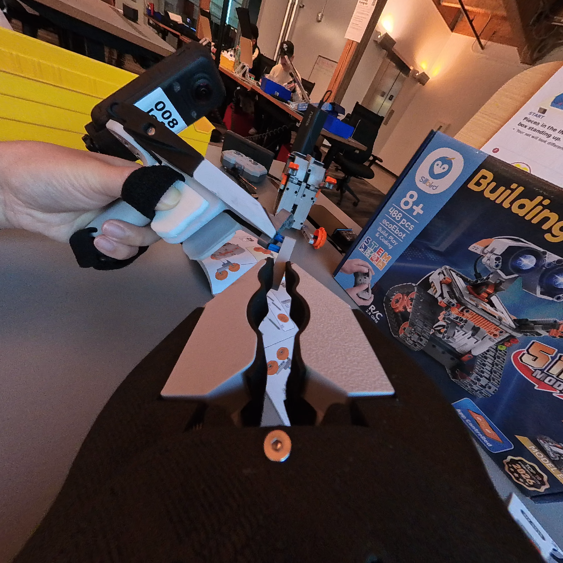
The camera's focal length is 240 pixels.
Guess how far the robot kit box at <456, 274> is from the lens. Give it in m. The depth is 0.253 m.
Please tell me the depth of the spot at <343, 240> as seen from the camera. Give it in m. I'd estimate 0.504 m.
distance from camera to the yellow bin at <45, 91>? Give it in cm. About 26.9 cm.
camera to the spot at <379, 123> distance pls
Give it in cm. The depth is 289.7 cm.
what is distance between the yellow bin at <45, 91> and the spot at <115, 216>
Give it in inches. 9.4 in or so.
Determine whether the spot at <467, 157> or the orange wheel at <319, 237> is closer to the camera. The spot at <467, 157> is in front.
